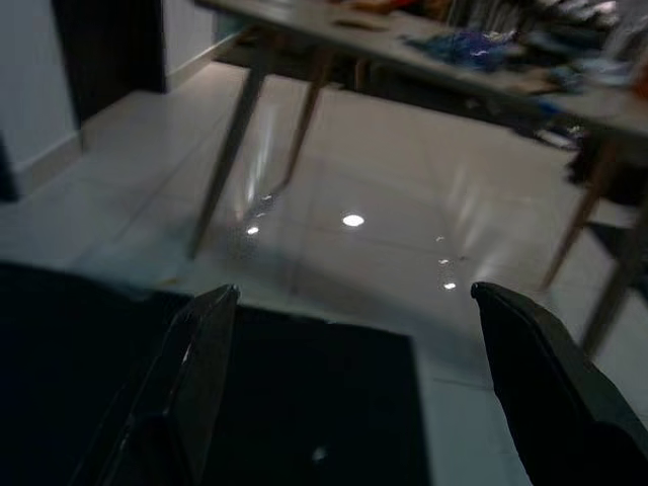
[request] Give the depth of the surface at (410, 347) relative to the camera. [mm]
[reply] ~1066 millimetres
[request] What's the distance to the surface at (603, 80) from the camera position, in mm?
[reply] ~913 millimetres
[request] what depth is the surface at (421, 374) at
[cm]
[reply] ~101 centimetres
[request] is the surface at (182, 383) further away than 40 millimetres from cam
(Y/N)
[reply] Y
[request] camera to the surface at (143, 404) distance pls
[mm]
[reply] ~65 millimetres
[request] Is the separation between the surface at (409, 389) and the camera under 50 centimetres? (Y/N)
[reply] N
